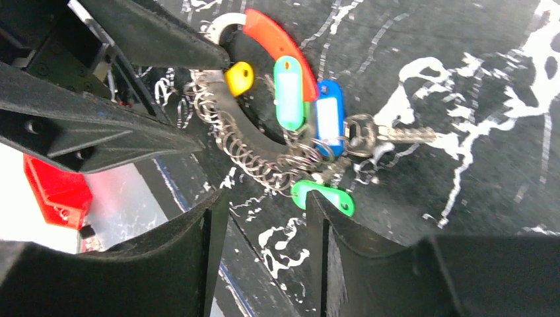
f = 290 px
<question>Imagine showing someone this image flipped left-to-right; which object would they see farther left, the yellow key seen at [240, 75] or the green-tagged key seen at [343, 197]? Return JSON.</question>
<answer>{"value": "the green-tagged key"}</answer>
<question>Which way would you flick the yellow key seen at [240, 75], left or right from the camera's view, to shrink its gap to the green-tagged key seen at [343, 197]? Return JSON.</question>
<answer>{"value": "right"}</answer>
